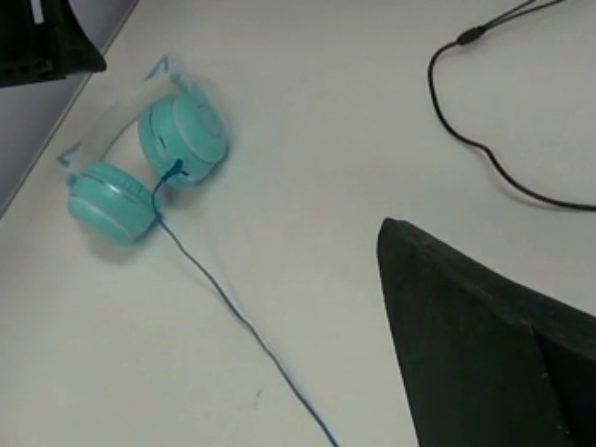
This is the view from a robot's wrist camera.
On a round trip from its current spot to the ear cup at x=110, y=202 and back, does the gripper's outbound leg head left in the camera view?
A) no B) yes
B)
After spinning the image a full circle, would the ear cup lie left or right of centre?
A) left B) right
A)
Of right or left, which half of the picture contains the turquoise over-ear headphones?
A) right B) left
B)
